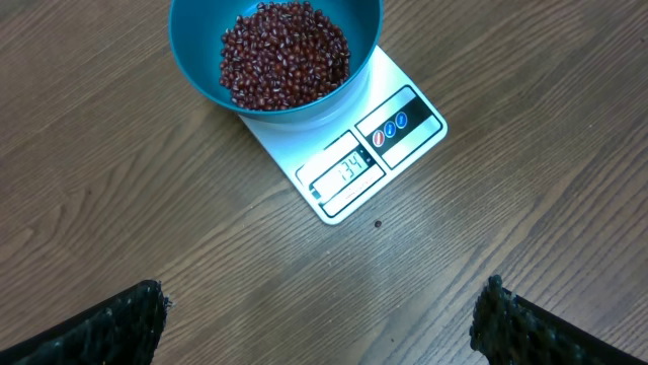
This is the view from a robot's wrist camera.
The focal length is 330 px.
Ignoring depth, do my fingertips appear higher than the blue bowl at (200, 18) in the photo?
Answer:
No
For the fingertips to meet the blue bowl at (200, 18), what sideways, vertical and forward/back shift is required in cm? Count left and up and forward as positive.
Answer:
[10.7, 7.6, 24.4]
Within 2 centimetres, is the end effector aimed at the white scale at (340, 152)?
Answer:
No
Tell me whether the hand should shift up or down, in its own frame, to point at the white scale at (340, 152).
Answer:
down
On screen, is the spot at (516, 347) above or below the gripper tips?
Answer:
Below
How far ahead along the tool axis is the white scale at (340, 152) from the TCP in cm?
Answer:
22.1
